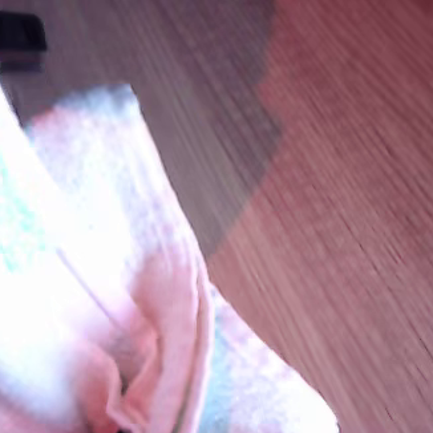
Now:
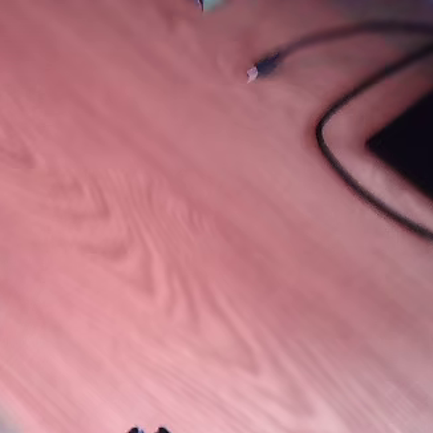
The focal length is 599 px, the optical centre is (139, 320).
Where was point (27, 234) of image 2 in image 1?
out of view
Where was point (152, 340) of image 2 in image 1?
[411, 73]
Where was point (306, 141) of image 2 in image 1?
out of view
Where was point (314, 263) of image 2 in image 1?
out of view
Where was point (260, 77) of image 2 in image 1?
out of view
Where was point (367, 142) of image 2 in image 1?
out of view
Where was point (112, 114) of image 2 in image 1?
out of view
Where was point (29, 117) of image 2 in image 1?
out of view
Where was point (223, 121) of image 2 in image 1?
out of view
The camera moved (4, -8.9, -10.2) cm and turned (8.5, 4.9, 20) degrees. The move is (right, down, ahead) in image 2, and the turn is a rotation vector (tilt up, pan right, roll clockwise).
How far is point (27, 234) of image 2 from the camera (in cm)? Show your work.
Match in image 1: out of view, so can't triangulate
Depth by eye ≈ 35.9 cm
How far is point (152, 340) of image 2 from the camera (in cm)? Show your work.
Match in image 1: (411, 73)
Lens distortion: small
Corrected for the turn = (411, 73) rotated by (-8.5, -4.9, -20) degrees = (262, 113)
Parallax in y = 113 − 340 = -227 px
Pixels from centre = 113 − 320 = -207 px
Depth = (focal length × move down − pixels from centre × move ahead) ÷ parallax = (599 × (-8.9) − (-207) × (-10.2)) ÷ (-227) = (-5331.1 − 2111.4) ÷ (-227) = -7442.5 ÷ (-227) = 32.8 cm
